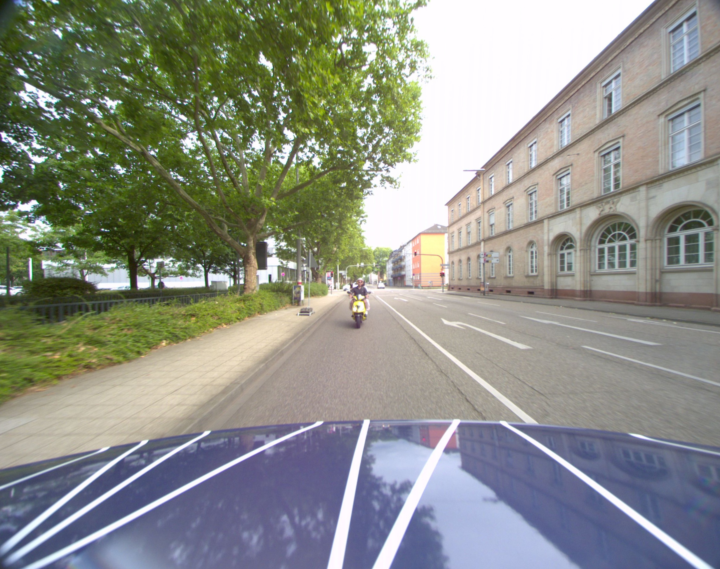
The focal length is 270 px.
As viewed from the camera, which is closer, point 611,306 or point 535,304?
point 611,306

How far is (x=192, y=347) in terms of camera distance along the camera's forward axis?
6579 mm

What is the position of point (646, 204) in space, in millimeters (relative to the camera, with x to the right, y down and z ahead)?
(13498, -3736, 12163)

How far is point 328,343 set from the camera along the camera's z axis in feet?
24.5

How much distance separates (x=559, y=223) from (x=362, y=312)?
16901 mm

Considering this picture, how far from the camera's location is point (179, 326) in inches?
273

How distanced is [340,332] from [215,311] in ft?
13.1

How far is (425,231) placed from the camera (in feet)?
191

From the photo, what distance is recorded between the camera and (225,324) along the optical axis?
874cm

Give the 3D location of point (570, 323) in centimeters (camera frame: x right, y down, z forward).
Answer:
(747, 138, 917)

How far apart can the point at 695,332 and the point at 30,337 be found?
15.6 meters

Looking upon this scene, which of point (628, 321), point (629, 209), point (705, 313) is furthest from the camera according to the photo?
point (629, 209)

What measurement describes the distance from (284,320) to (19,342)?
725 cm

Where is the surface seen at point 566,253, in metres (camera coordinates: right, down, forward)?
(14.10, -2.11, 17.69)

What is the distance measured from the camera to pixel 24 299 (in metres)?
9.66

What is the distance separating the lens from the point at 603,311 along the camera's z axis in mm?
12194

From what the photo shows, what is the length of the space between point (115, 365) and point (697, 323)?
52.9ft

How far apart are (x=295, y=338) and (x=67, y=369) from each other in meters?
4.40

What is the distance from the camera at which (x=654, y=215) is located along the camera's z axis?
11.9m

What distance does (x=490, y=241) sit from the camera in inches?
1079

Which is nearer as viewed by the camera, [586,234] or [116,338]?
[116,338]

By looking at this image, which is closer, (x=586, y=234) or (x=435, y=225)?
(x=586, y=234)

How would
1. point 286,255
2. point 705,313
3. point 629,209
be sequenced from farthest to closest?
point 286,255, point 629,209, point 705,313
